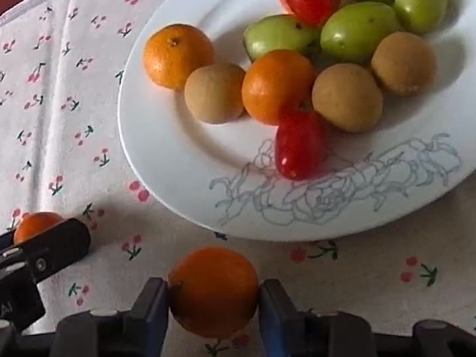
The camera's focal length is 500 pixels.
- Which would be less likely to stick out past the edges of a small coaster if placed on it, the white plate near (215, 174) or the small red tomato near (301, 148)?
= the small red tomato
- If the small red tomato near (301, 148) and the white plate near (215, 174) were each laid flat in a case, which would need the shorter case, the white plate near (215, 174) or the small red tomato near (301, 148)?
= the small red tomato
